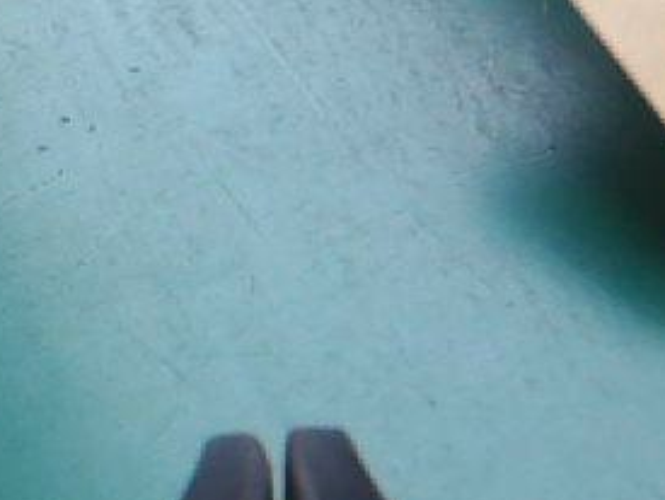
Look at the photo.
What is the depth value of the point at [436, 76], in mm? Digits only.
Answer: 382
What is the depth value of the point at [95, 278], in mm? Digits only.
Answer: 340
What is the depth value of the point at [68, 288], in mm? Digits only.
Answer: 338
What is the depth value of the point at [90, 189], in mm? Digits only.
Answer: 362
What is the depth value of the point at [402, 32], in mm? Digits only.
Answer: 396
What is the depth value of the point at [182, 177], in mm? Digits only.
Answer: 362
